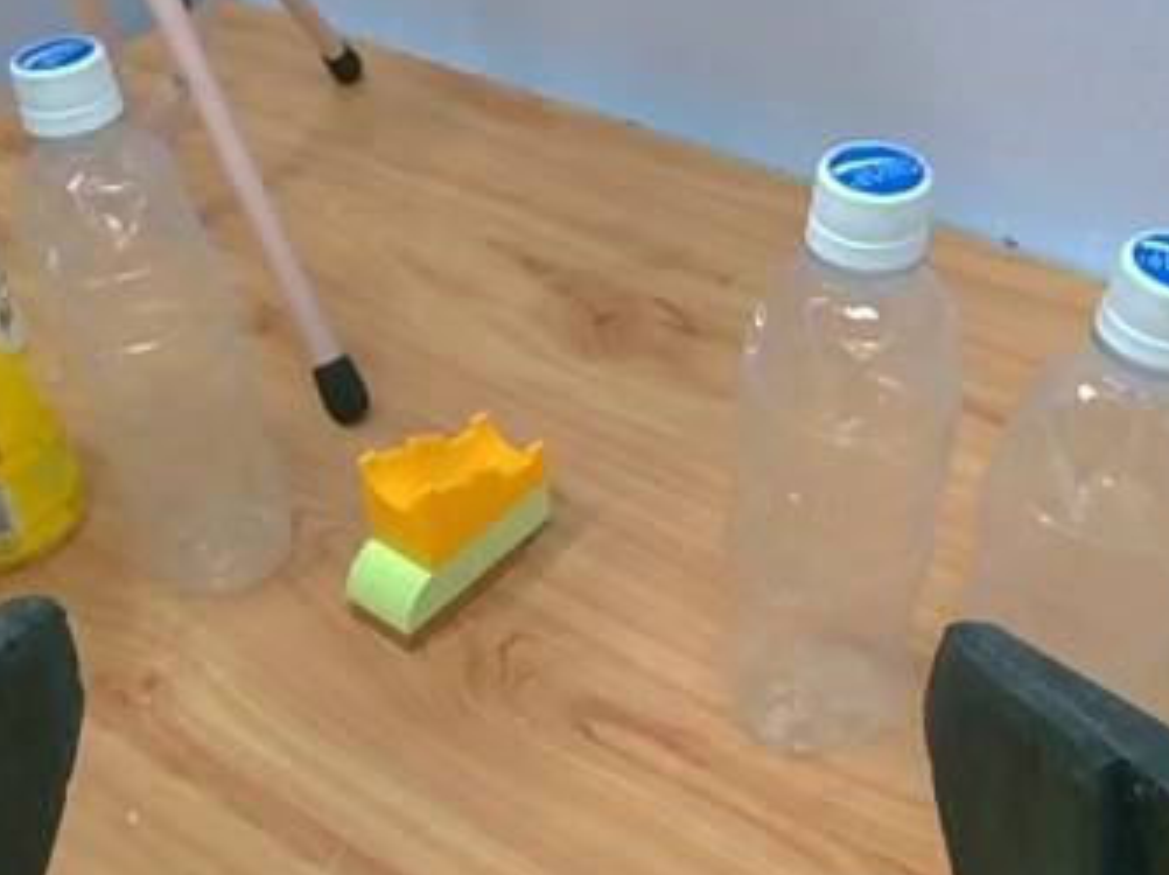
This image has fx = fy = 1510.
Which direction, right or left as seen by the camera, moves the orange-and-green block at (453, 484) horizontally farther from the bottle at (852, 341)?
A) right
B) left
B
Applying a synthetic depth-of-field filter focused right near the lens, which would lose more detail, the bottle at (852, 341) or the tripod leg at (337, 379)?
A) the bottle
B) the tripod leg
B
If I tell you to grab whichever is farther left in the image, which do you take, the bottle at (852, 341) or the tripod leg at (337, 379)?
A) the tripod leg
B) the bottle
A
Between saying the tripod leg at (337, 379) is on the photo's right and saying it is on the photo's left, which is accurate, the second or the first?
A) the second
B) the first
A
